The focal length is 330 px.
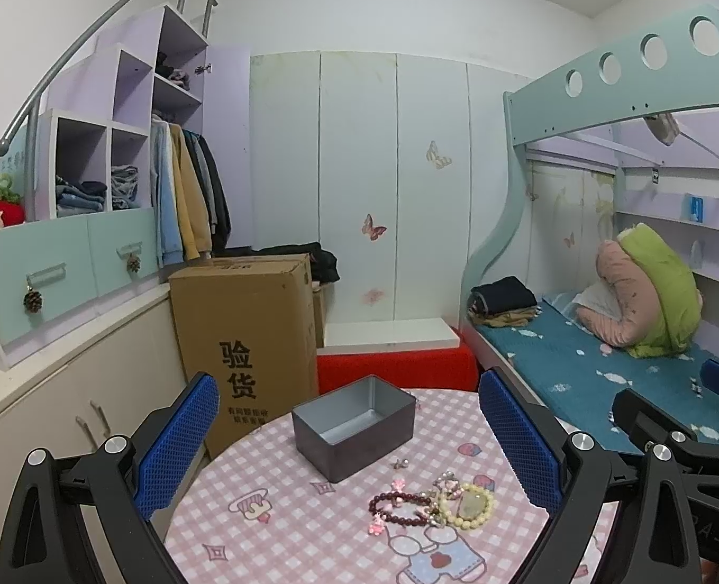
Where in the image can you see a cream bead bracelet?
(467, 507)

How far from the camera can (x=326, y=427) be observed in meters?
0.452

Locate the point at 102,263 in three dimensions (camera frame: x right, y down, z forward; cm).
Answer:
(-74.5, -7.9, 73.3)

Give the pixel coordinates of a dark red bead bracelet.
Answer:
[399, 507]

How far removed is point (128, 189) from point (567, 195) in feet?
7.355

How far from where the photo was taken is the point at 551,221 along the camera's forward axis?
1690 mm

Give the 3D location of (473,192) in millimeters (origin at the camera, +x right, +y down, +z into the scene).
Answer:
(621, -534, 1637)

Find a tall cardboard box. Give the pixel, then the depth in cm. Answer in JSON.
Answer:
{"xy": [245, 335], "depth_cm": 100.2}

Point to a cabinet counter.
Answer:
(34, 372)

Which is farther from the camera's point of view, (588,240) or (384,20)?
(588,240)

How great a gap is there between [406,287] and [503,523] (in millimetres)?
1516

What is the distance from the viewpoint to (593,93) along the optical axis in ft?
2.625

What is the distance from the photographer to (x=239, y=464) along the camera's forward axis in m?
0.375

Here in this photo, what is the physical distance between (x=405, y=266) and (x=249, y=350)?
0.987m

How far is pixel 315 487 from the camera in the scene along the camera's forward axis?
13.64 inches

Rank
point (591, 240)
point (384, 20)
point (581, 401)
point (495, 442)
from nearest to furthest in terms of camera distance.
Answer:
point (495, 442)
point (581, 401)
point (384, 20)
point (591, 240)

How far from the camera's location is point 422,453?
1.326ft

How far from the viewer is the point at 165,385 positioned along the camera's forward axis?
917 millimetres

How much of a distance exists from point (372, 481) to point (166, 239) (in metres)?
1.065

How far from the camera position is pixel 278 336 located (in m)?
1.009

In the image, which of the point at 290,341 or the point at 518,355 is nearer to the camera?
the point at 290,341

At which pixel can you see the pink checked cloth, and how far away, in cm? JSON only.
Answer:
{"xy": [297, 541], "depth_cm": 26.5}
